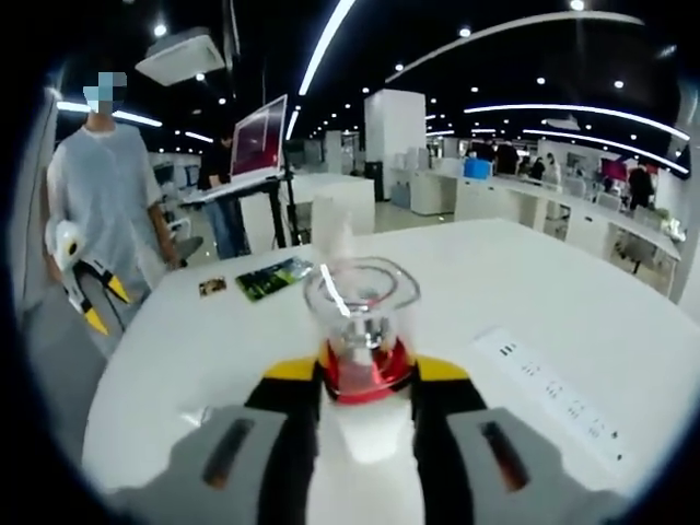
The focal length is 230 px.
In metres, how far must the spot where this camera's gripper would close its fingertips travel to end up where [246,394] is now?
0.178

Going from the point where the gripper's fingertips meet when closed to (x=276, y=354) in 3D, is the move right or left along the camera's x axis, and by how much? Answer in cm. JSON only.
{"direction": "left", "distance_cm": 12.1}

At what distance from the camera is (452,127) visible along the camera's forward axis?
5176 millimetres

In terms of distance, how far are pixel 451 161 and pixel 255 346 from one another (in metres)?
3.538

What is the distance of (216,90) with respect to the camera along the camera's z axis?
2676mm

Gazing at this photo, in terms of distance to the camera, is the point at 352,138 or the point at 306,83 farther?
the point at 352,138

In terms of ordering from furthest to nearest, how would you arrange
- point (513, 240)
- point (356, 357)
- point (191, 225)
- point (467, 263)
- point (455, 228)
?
point (191, 225), point (455, 228), point (513, 240), point (467, 263), point (356, 357)

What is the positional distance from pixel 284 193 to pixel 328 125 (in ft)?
14.090

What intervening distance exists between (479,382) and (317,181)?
246.8 cm

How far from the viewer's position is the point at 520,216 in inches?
89.11

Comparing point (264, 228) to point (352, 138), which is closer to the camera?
point (264, 228)

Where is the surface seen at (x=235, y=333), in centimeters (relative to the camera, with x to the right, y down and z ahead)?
(-18.6, 11.0, 27.8)

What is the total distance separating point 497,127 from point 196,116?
24.916 feet

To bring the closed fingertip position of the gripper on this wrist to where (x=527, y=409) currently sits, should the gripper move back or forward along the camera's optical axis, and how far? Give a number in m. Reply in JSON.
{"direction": "forward", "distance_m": 0.020}

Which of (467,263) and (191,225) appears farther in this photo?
(191,225)

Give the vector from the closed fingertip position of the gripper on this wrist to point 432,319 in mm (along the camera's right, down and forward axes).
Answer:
(82, 33, 173)

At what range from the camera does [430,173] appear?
3382mm

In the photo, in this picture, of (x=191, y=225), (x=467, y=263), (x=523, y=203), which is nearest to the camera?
(x=467, y=263)

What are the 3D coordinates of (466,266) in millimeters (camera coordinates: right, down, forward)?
(209, 21, 442)

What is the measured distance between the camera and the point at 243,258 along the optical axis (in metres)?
0.530

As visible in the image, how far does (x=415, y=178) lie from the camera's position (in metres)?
3.762

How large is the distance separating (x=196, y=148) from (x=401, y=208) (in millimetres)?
5337

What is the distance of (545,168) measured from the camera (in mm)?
3703

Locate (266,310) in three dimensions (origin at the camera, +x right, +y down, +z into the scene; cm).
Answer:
(-15.6, 8.5, 33.2)

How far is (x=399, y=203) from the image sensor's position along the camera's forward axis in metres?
4.415

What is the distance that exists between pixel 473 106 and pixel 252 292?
245.62 inches

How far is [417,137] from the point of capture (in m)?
4.376
